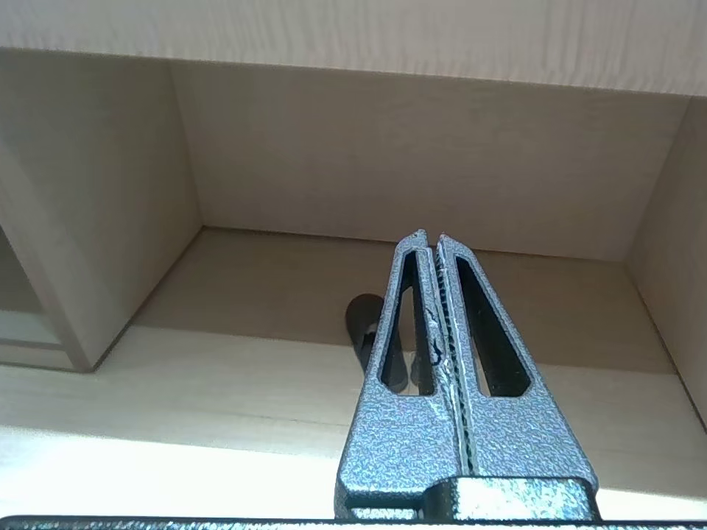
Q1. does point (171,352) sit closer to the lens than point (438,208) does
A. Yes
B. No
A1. A

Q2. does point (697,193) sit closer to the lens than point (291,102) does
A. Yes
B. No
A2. A

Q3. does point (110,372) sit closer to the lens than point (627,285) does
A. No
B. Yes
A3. B

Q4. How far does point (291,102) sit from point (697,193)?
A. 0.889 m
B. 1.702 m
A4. A

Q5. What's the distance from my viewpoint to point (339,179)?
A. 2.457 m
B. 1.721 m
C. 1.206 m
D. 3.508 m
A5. C

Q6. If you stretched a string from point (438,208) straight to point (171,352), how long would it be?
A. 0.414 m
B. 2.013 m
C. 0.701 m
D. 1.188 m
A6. C

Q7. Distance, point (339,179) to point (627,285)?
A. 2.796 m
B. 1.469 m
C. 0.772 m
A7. C

